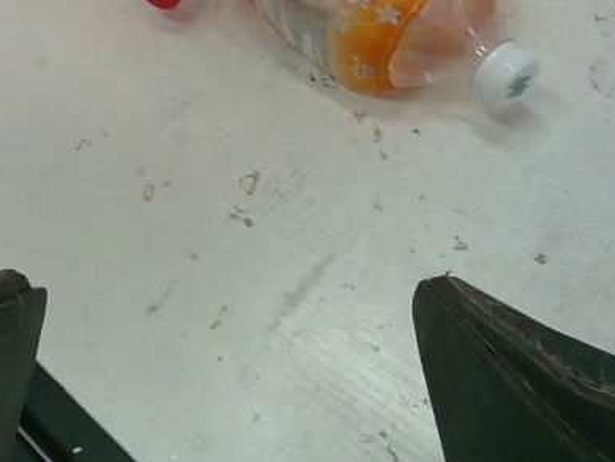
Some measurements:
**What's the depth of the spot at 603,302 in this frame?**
12.8 in

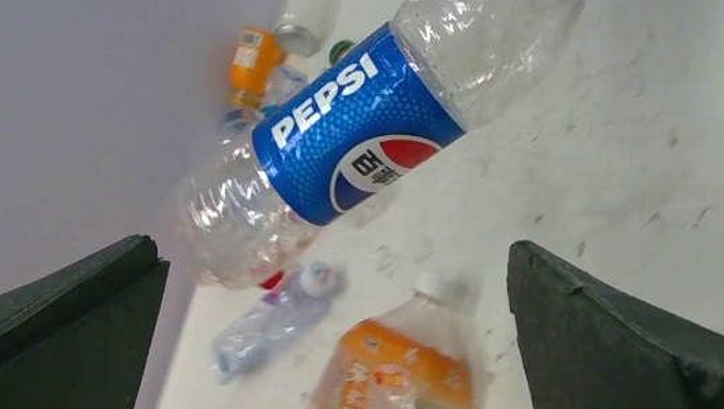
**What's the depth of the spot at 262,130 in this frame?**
10.0 in

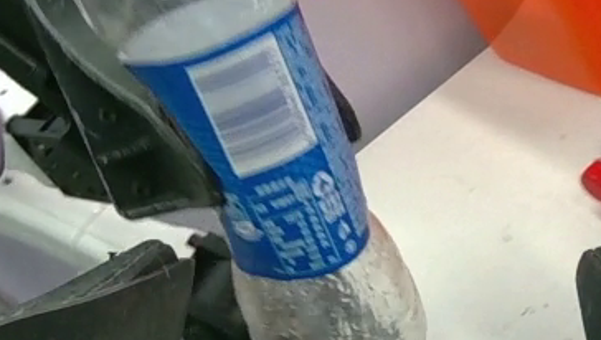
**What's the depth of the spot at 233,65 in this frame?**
7.3 in

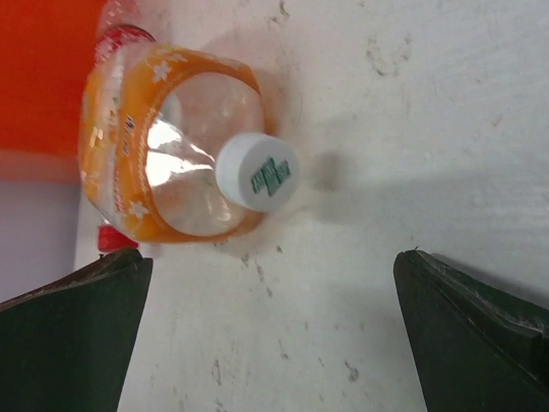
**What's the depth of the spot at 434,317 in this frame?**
4.6 in

